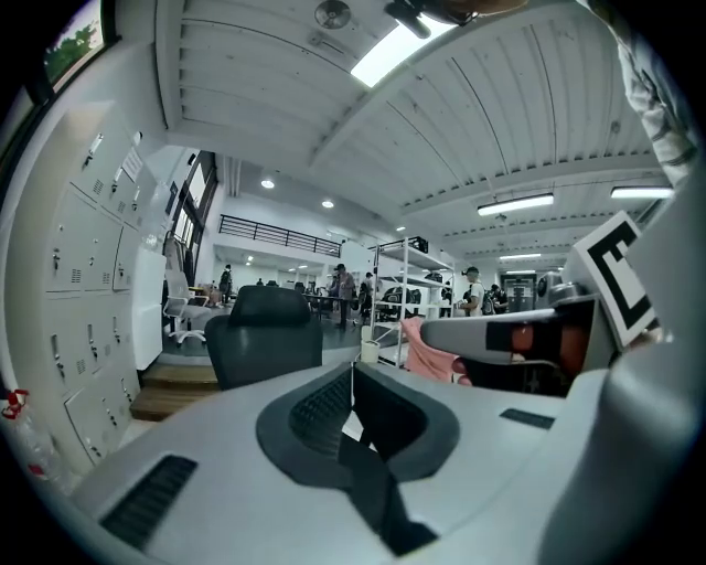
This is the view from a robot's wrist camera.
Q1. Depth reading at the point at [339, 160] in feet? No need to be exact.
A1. About 6 ft

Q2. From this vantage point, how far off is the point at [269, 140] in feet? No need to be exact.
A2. About 5 ft

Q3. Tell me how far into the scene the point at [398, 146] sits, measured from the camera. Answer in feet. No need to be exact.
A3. About 5 ft

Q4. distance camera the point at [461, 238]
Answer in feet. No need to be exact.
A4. About 13 ft

